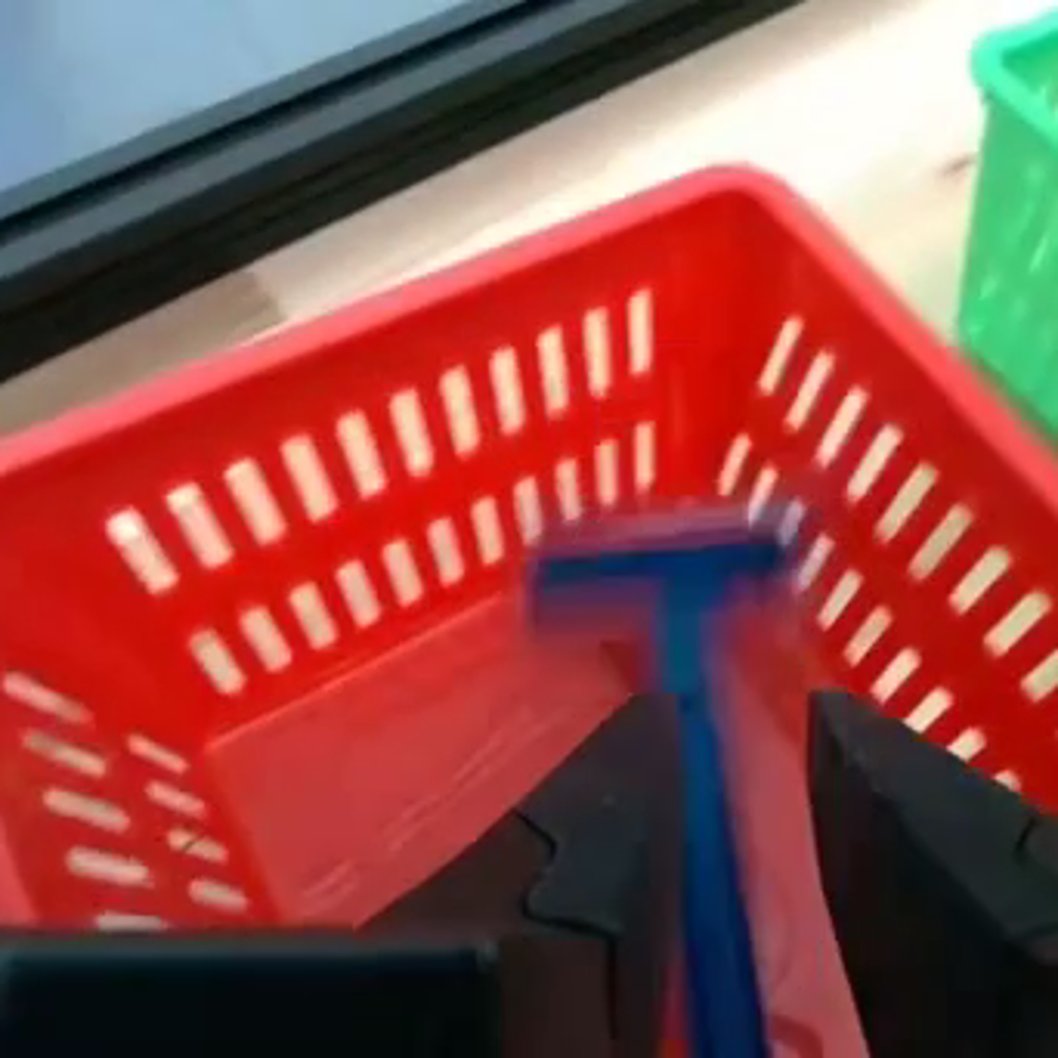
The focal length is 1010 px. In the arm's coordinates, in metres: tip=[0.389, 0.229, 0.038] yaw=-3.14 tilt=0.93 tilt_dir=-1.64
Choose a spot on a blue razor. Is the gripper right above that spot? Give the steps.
Blue razor: at (666, 589)
Spot straight below the gripper: (723, 806)
Offset right in the picture ≈ -0.007 m
Offset up in the picture ≈ 0.034 m
Picture right, in the arm's axes = (cos(yaw), sin(yaw)) = (cos(-3.14), sin(-3.14)) = (-1.000, -0.002)
Picture up, in the arm's axes = (-sin(yaw), cos(yaw)) = (0.002, -1.000)
Move = offset right × picture right + offset up × picture up = -0.007 × (-1.000, -0.002) + 0.034 × (0.002, -1.000) = (0.007, -0.034) m
New position = tip + move = (0.389, 0.229) + (0.007, -0.034) = (0.396, 0.195) m
Length of the move = √(0.007² + (-0.034)²) = 0.035 m
Lined up (within 0.02 m)? 0.035 ≥ 0.02, so no
